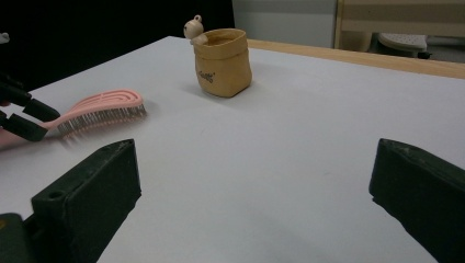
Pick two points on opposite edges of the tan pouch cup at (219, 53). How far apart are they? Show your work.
Physical size ≈ 7.4 cm
Edges: (195, 61), (247, 46)
Size in pixels = √((247 − 195)² + (61 − 46)²) = 54 px
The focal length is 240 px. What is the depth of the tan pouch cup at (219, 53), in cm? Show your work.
Distance from the camera = focal length × physical size ÷ size in pixels = 240 × 7.4 ÷ 54 = 32.9 cm
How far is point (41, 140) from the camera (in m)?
0.337
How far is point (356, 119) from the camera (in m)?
0.259
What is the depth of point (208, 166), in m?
0.241
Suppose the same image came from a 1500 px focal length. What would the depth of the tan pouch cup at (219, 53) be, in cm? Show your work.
Distance from the camera = focal length × physical size ÷ size in pixels = 1500 × 7.4 ÷ 54 = 205.6 cm
